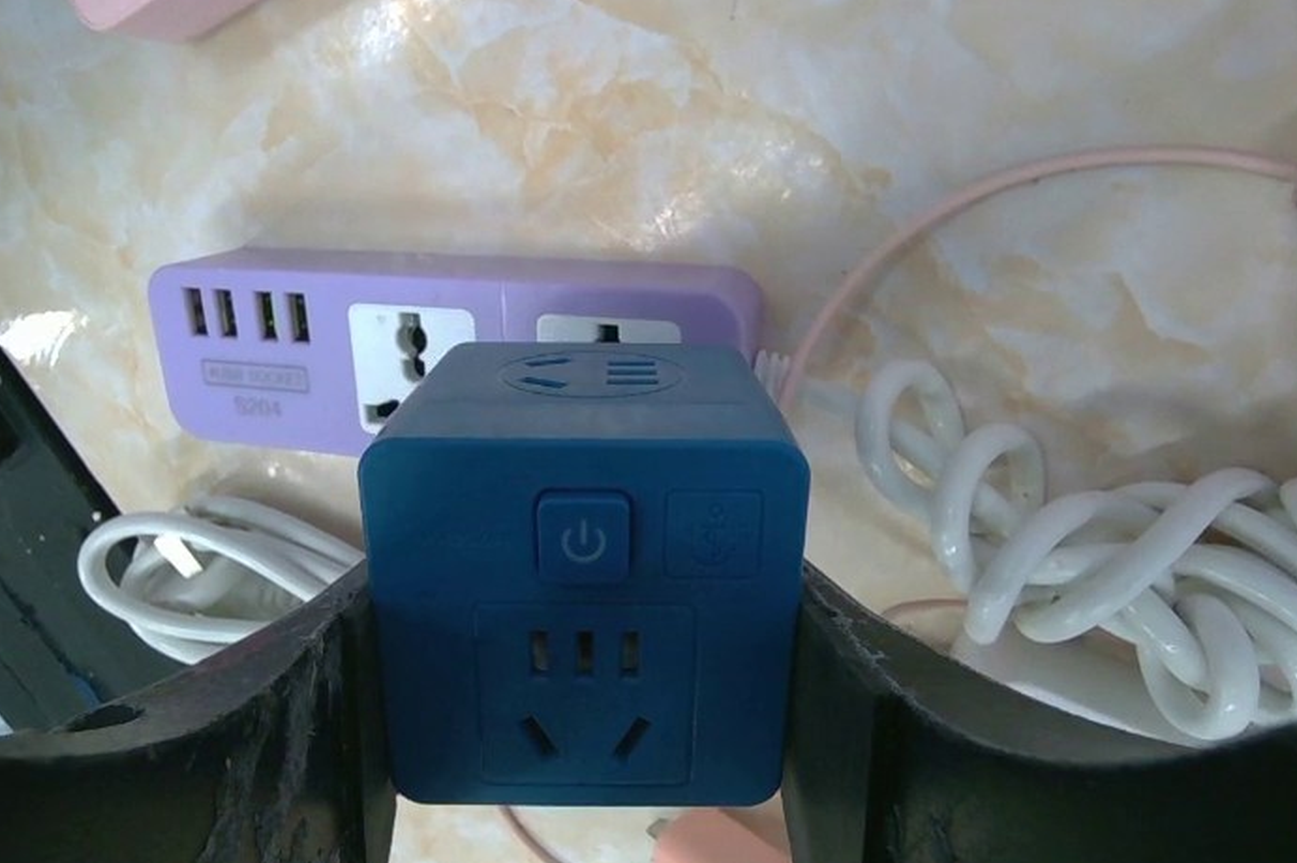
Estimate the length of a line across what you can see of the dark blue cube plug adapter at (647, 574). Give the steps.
Actual size: about 5.7 cm
Opposite edges: (370, 574), (800, 574)
Apparent size = 800 - 370 = 430 px
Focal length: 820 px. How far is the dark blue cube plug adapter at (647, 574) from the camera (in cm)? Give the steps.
Depth = focal length * actual size / apparent size = 820 * 5.7 / 430 = 10.9 cm
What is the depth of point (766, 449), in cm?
10.4
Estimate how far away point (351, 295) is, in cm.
19.8
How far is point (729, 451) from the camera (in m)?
0.10
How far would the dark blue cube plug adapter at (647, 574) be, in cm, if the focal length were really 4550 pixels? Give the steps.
Depth = focal length * actual size / apparent size = 4550 * 5.7 / 430 = 60.3 cm
